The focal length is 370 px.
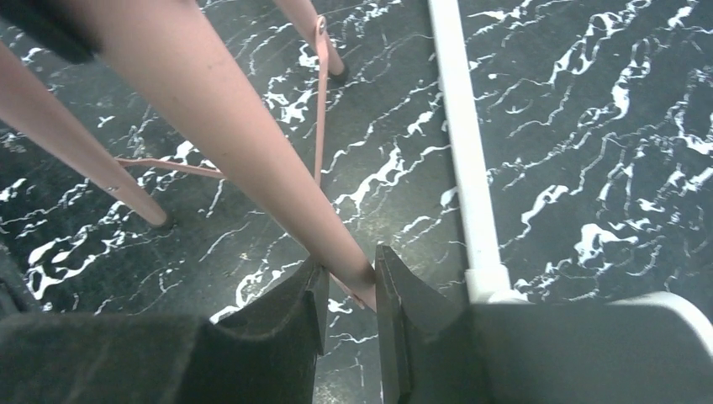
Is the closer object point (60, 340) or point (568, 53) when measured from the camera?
point (60, 340)

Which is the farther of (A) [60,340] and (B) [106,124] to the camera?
(B) [106,124]

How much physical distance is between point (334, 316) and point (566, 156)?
253 mm

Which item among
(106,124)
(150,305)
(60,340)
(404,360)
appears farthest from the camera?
(106,124)

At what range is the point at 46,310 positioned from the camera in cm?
30.8

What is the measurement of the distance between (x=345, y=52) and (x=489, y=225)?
0.21 metres

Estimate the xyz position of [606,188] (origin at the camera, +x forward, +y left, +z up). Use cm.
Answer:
(32.7, -22.6, 1.5)

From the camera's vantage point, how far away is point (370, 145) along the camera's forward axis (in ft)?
1.09

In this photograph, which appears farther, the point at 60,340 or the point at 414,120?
the point at 414,120

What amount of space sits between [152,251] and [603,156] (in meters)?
0.41

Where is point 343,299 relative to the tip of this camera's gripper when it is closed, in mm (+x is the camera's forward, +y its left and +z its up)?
(162, 10, -61)

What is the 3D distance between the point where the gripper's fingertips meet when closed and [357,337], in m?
0.18

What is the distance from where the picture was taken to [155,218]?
0.992 feet

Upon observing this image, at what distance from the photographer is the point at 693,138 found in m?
0.33

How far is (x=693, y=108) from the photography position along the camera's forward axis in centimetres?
33.9

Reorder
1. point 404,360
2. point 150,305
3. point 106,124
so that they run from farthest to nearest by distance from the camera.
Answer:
point 106,124 → point 150,305 → point 404,360

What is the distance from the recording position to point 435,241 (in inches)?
12.54

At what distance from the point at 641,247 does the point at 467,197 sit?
0.545ft

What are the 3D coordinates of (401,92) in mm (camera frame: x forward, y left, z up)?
(339, -41, 106)

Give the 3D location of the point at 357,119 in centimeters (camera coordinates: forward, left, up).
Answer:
(33.5, -0.1, 7.9)

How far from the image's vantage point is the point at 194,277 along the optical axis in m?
0.31

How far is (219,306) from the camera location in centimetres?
31.0

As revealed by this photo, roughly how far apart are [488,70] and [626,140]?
14.3 centimetres

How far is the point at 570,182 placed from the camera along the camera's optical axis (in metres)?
0.33

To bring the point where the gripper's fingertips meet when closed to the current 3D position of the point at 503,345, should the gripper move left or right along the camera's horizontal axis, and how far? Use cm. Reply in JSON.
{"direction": "right", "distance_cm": 1.6}

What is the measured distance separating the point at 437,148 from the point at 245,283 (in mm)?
207

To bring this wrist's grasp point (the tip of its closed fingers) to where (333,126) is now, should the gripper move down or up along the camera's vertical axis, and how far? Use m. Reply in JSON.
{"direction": "up", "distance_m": 0.091}
